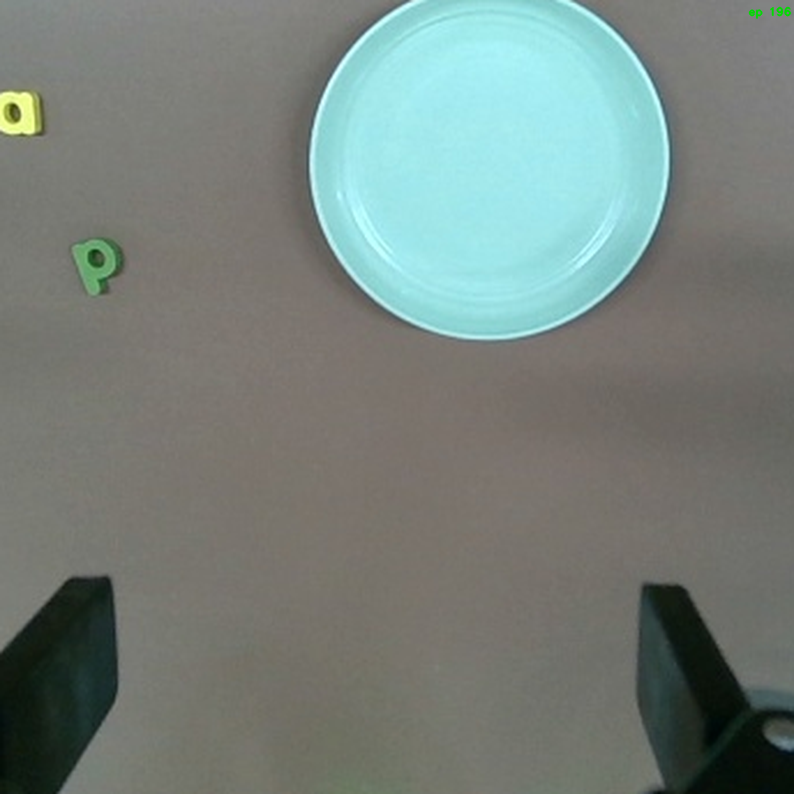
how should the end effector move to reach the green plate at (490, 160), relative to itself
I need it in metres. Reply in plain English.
I'd say 0.041 m right, 0.086 m up and 0.362 m forward.
